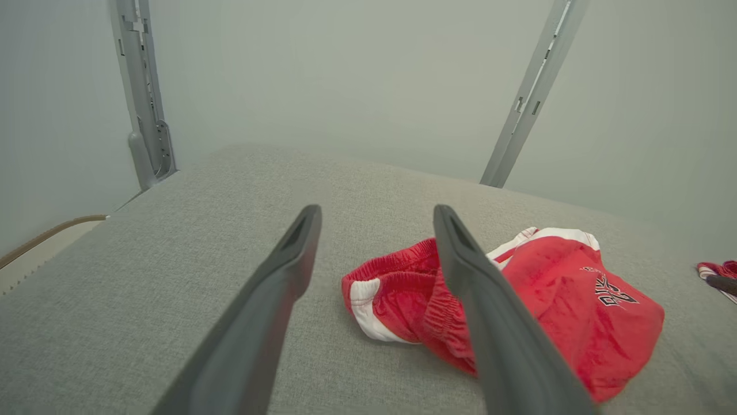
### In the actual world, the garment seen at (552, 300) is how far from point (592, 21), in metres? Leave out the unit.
0.73

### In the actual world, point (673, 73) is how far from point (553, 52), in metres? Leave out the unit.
0.31

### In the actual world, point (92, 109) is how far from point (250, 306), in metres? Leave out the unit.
0.78

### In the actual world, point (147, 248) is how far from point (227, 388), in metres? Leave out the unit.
0.28

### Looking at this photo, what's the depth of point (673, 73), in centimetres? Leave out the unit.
65

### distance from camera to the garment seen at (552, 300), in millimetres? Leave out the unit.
232

